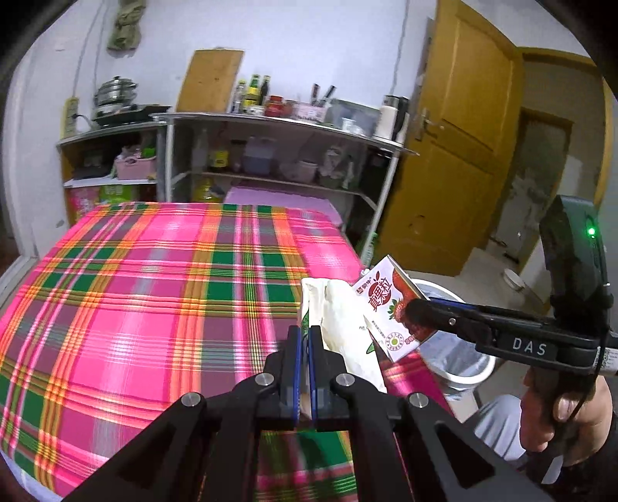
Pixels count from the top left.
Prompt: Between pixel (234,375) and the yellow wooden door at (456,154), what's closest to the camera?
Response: pixel (234,375)

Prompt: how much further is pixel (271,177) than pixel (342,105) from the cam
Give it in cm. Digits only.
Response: 23.3

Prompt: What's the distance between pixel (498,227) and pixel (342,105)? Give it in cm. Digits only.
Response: 269.5

